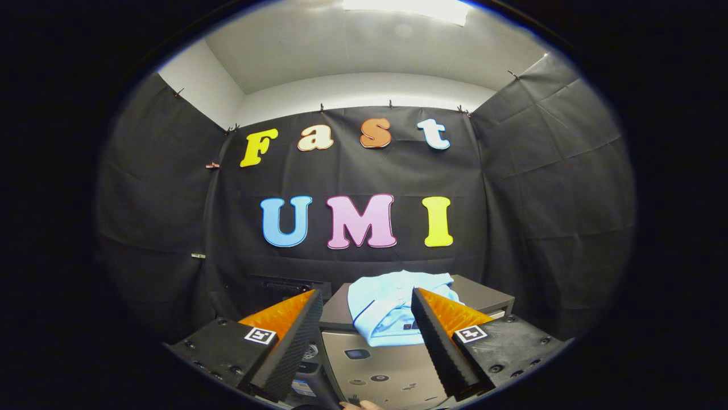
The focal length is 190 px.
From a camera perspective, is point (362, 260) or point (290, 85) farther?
point (290, 85)

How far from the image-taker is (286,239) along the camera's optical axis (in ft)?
3.09

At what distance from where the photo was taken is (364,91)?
120.1cm

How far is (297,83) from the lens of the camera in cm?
128.7

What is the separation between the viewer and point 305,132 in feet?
3.54

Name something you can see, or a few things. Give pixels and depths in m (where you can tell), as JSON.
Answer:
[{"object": "light blue garment", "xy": [386, 307], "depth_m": 0.304}, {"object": "dark low table", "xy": [483, 296], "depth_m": 0.325}, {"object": "washing machine", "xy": [386, 370]}]

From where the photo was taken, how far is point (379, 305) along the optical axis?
0.32 m

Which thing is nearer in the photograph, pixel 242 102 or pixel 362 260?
pixel 362 260

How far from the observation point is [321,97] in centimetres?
121.0

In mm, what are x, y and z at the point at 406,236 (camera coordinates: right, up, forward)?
(197, -135, 922)

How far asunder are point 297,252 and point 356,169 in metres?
0.61

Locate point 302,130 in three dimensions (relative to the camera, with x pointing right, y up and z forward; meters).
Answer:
(-0.443, 0.637, 1.085)

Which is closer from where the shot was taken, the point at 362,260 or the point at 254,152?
the point at 362,260

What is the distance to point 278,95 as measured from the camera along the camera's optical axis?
1266mm

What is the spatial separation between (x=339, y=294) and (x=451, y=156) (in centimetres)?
101.0

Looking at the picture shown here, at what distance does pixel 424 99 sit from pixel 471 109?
0.41 meters

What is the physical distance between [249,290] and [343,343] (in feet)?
2.84

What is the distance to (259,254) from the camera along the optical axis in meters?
0.93
